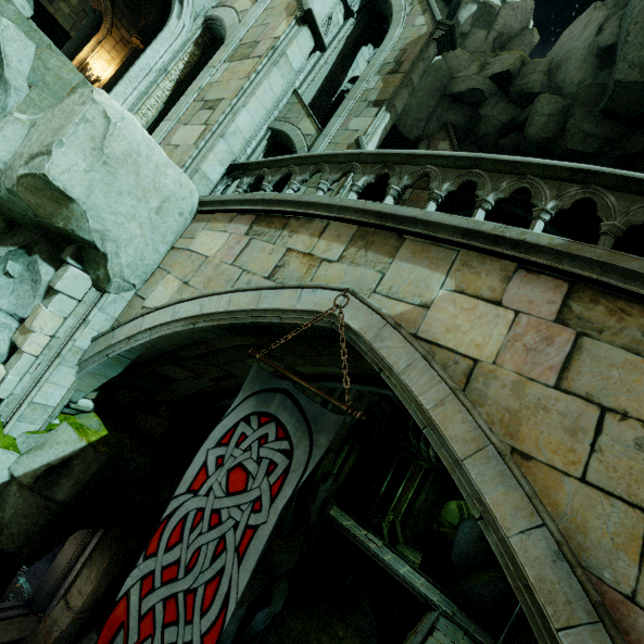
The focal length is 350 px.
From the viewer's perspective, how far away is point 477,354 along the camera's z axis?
12.0ft

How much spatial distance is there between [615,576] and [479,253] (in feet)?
10.1

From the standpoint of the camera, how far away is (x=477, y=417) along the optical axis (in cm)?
324

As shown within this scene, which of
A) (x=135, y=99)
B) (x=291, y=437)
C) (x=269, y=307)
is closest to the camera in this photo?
(x=291, y=437)

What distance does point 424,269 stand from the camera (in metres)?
4.36

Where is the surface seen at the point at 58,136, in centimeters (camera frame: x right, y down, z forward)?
(-394, -277, 508)

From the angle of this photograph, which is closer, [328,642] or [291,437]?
[291,437]

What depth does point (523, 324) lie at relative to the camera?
3.60 metres

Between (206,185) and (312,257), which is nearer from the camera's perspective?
(312,257)

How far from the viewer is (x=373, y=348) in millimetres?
4043

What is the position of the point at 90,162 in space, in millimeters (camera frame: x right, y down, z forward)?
(-3558, -2452, 5252)

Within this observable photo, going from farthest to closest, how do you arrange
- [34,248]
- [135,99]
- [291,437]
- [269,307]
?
[135,99] > [34,248] > [269,307] > [291,437]

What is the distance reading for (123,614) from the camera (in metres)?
4.19

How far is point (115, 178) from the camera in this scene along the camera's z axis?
218 inches

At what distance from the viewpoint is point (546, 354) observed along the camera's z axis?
11.1 ft

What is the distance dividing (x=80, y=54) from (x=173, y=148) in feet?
35.7

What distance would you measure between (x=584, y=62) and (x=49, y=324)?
22167mm

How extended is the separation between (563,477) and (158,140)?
977 centimetres

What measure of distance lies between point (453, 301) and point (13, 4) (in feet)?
35.3

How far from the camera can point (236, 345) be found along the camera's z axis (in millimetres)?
6693

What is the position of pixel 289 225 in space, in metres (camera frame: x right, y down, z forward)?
(-0.55, -1.62, 5.82)

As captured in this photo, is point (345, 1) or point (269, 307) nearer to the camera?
point (269, 307)

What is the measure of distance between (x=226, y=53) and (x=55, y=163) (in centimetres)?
603
